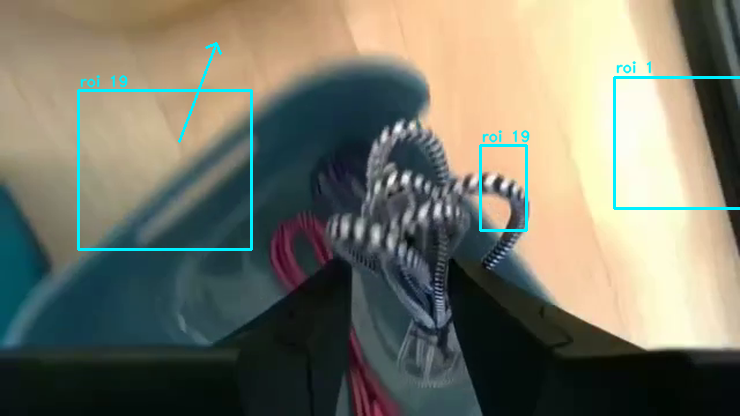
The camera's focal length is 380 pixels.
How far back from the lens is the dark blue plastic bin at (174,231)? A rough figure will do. around 7 in
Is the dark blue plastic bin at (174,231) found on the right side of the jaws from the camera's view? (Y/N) N
